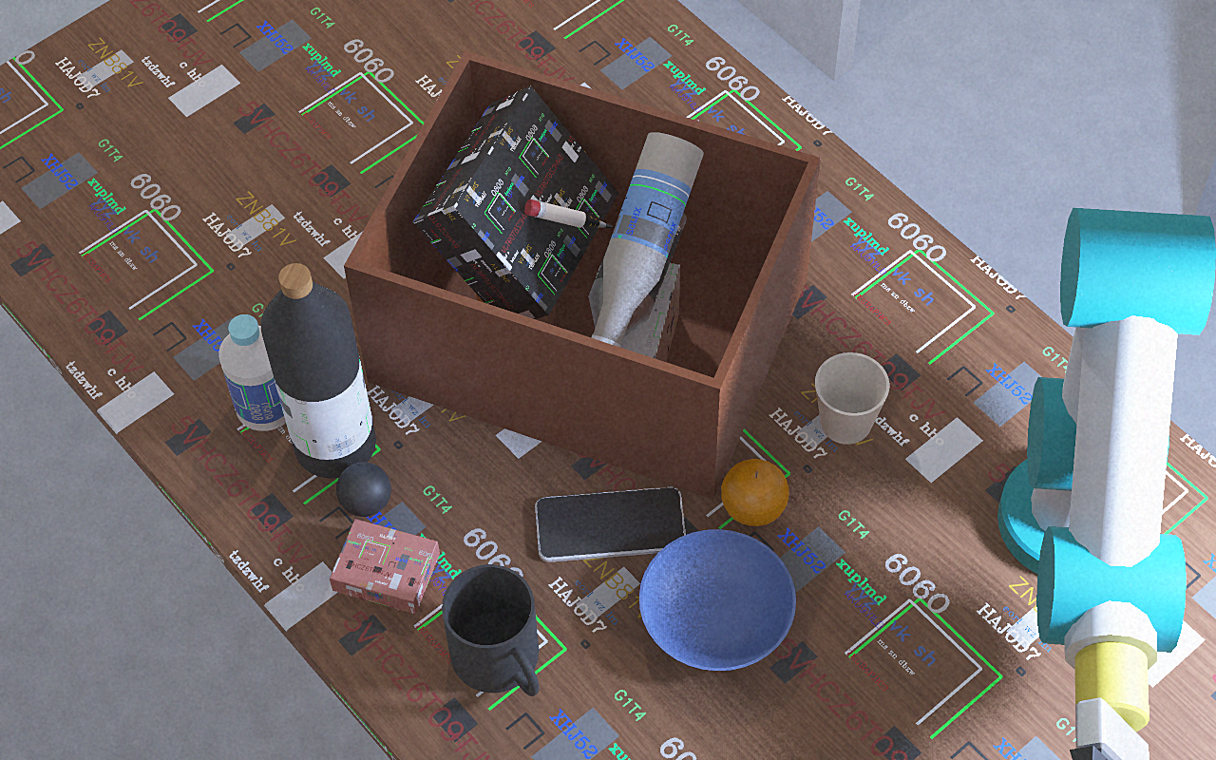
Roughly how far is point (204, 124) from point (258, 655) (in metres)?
0.902

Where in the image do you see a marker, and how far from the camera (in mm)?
(561,215), 2205 mm

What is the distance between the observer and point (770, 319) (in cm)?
223.0

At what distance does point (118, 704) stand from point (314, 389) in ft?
3.680

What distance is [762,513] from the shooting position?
2186 mm

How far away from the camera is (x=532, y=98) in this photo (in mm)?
2244

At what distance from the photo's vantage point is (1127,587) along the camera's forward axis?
1935 millimetres

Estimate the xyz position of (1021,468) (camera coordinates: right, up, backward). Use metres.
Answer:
(0.428, -0.092, -2.221)

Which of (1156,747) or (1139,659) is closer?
(1139,659)

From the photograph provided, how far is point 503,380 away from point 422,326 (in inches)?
4.03

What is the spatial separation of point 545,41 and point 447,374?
532 millimetres

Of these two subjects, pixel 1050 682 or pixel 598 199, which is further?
pixel 598 199

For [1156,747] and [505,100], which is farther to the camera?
[505,100]

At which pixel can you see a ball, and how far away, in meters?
(363, 489), 2.198 meters

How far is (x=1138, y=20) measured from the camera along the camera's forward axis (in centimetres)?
370.4

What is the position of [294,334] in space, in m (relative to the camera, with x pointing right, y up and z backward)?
(-0.300, 0.043, -2.056)

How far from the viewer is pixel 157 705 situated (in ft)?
10.022

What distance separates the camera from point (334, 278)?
2.402 metres

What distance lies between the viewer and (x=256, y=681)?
3072mm
